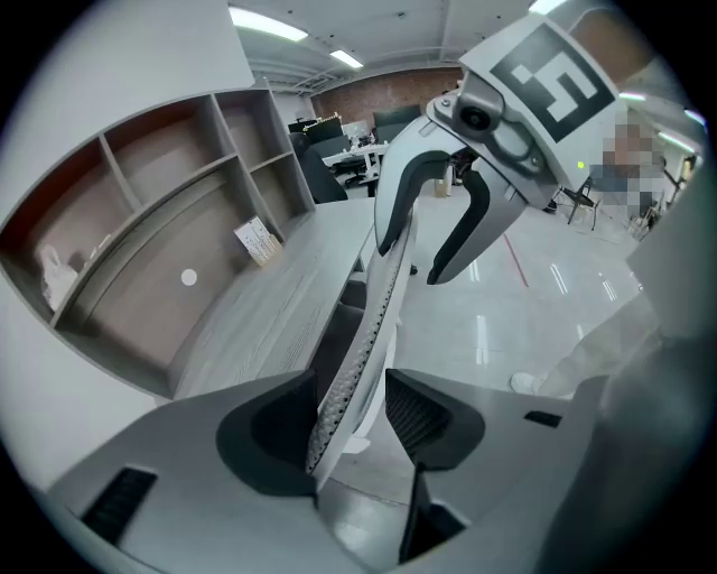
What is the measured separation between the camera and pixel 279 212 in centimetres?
70.5

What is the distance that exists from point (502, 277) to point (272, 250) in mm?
1515

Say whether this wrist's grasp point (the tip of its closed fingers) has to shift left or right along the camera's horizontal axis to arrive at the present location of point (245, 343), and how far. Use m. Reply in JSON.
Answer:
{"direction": "left", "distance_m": 0.257}

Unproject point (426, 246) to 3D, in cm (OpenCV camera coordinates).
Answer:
(67.1, -39.4, 150.7)

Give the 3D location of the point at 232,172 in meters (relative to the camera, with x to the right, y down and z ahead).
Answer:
(-0.397, -0.373, 0.407)

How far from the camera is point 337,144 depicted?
2.062m

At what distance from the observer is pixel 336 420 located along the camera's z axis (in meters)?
0.075

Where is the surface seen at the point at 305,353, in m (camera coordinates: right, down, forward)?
(-0.092, 0.122, 0.290)

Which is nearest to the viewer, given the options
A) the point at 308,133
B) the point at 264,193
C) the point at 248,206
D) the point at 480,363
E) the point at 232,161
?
the point at 232,161

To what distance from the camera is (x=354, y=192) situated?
2935 millimetres

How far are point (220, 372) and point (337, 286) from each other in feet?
1.110

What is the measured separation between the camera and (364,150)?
1.983m

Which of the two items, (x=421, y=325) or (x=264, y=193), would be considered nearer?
(x=264, y=193)

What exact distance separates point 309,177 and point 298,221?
454 mm

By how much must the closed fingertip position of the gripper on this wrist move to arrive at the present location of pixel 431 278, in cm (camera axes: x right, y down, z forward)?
(5.2, -6.0, 1.6)

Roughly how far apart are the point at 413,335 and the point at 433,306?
251 millimetres

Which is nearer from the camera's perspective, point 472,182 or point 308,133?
point 472,182

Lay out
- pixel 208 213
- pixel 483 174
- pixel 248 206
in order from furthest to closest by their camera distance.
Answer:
pixel 248 206, pixel 208 213, pixel 483 174

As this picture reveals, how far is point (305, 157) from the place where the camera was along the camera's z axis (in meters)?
0.946

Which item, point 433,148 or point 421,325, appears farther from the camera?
point 421,325

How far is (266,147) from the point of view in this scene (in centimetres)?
54.0

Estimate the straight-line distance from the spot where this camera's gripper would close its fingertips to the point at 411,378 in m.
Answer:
0.040

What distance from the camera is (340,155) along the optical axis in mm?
2149

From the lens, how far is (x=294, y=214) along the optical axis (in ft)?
2.553

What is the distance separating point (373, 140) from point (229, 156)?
260.0cm

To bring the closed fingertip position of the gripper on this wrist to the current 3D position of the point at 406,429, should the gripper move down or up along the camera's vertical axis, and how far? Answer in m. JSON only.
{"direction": "down", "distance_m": 0.020}

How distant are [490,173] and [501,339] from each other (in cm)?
113.3
